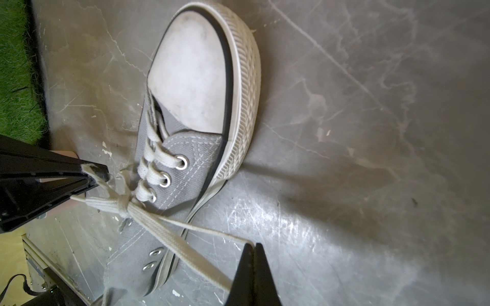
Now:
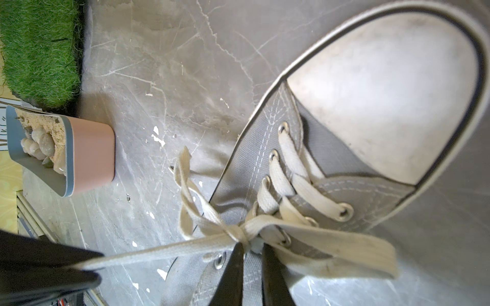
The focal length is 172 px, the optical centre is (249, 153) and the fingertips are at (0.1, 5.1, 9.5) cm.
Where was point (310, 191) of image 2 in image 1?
[158, 151]
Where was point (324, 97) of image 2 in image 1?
[156, 80]
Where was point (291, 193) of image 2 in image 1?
[153, 158]
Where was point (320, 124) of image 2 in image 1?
[158, 100]
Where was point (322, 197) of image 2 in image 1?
[164, 153]
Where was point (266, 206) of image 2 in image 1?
[143, 174]
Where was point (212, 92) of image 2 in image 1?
[131, 101]
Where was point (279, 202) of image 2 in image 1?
[147, 167]
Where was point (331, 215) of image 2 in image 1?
[173, 166]
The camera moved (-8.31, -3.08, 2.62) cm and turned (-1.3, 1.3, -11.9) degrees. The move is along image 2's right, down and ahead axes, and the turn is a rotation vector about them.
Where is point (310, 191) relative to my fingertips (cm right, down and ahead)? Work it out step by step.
Match in image 1: (158, 151)
Lens distortion: small
With the camera's turn undone = (158, 151) rotated by (1.3, -1.3, 11.9) degrees = (156, 128)
Parallax in x = 156 - 310 = -154 px
Pixels from centre = 156 - 249 = -93 px
Depth = (focal length · move right - pixels from centre · move ahead) / parallax = (172 · (-8.31) - (-93) · 2.62) / (-154) = (-1429.32 - (-243.66)) / (-154) = -1185.66 / (-154) = 7.7 cm
Right of the camera = (x - centre x) · depth / focal length = (310 - 249) · 7.7 / 172 = 2.7 cm
Down from the camera = (y - centre y) · depth / focal length = (191 - 153) · 7.7 / 172 = 1.7 cm
Offset = (right, down, depth) - fingertips = (2.7, 1.7, 7.7) - (0.1, 5.1, 9.5) = (2.6, -3.4, -1.8) cm
Is that point where the fingertips would close? no
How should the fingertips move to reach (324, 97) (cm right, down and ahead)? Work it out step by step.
Match in image 1: (156, 80)
Lens distortion: small
With the camera's turn undone = (156, 80) rotated by (1.3, -1.3, 11.9) degrees = (168, 56)
Parallax in x = 168 - 324 = -156 px
Pixels from centre = 168 - 249 = -81 px
Depth = (focal length · move right - pixels from centre · move ahead) / parallax = (172 · (-8.31) - (-81) · 2.62) / (-156) = (-1429.32 - (-212.22)) / (-156) = -1217.1 / (-156) = 7.8 cm
Right of the camera = (x - centre x) · depth / focal length = (324 - 249) · 7.8 / 172 = 3.4 cm
Down from the camera = (y - centre y) · depth / focal length = (97 - 153) · 7.8 / 172 = -2.5 cm
Offset = (right, down, depth) - fingertips = (3.4, -2.5, 7.8) - (0.1, 5.1, 9.5) = (3.3, -7.6, -1.7) cm
Is that point where the fingertips would close? no
